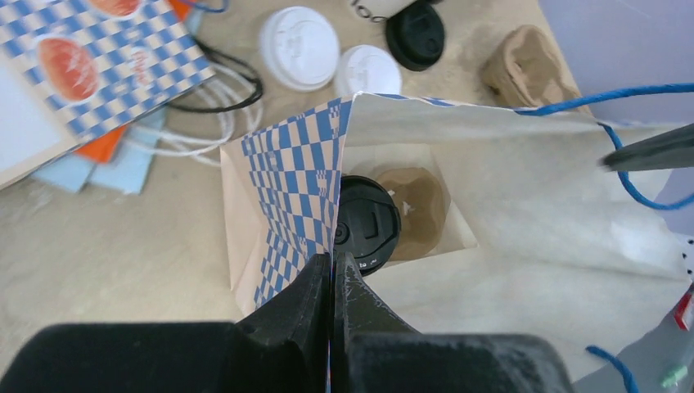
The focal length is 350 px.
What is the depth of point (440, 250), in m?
0.368
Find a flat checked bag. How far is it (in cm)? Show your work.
Pixel: (82, 57)
Opposite edges: (49, 78), (88, 54)
Apparent size = sqrt((88 - 49)^2 + (78 - 54)^2) = 46 px
Actual size: about 3.6 cm
Distance = focal length * actual size / apparent size = 350 * 3.6 / 46 = 27.4 cm
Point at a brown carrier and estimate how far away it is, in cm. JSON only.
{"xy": [528, 65], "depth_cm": 52.5}
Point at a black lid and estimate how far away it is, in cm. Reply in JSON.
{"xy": [416, 34], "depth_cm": 45.0}
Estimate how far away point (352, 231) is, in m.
0.289
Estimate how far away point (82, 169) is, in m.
0.309
